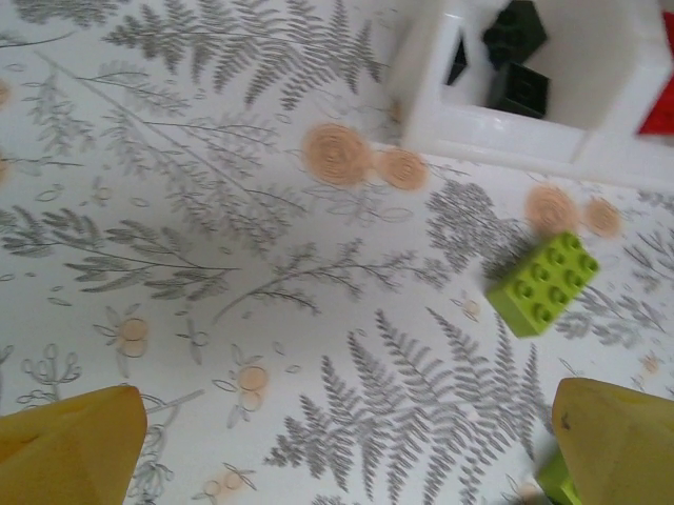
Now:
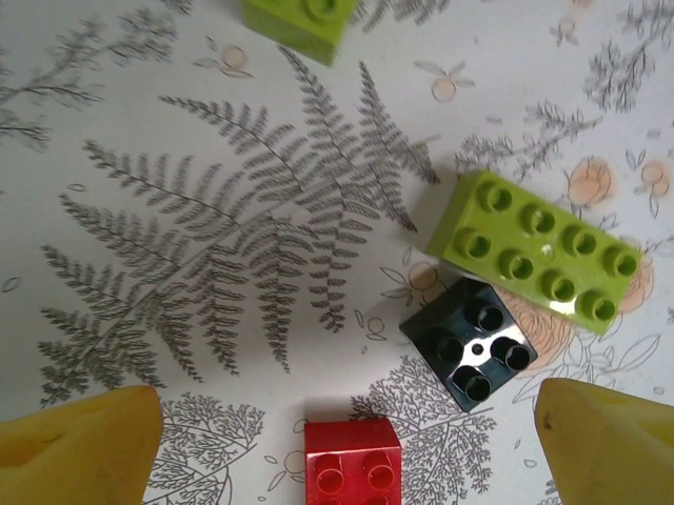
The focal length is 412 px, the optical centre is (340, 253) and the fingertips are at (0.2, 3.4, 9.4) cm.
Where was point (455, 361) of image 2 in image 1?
out of view
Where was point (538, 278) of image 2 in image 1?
out of view
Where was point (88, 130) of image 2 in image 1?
[383, 305]
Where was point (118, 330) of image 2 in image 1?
[338, 434]
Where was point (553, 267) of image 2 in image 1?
out of view
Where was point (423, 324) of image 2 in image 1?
out of view
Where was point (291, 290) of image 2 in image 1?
[450, 462]
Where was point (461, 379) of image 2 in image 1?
out of view
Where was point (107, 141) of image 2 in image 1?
[390, 316]
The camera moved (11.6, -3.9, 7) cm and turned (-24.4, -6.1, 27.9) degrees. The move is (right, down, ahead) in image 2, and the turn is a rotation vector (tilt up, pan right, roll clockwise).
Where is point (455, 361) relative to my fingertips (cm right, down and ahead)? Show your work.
Match in image 1: out of view, so can't triangulate
Depth ~ 12.7 cm
Right of the camera = (x - centre x) * depth / focal length = (455 - 340) * 12.7 / 412 = 3.5 cm
Down from the camera = (y - centre y) * depth / focal length = (361 - 253) * 12.7 / 412 = 3.3 cm
Offset = (right, down, depth) - fingertips = (3.5, 3.3, 12.7) - (0.2, 3.4, 9.4) = (3.3, -0.1, 3.3) cm
Between the fingers? no
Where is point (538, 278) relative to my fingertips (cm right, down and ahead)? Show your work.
Match in image 1: out of view, so can't triangulate
Depth ~ 13.3 cm
Right of the camera = (x - centre x) * depth / focal length = (538 - 340) * 13.3 / 412 = 6.4 cm
Down from the camera = (y - centre y) * depth / focal length = (278 - 253) * 13.3 / 412 = 0.8 cm
Offset = (right, down, depth) - fingertips = (6.4, 0.8, 13.3) - (0.2, 3.4, 9.4) = (6.2, -2.6, 3.9) cm
Between the fingers? no
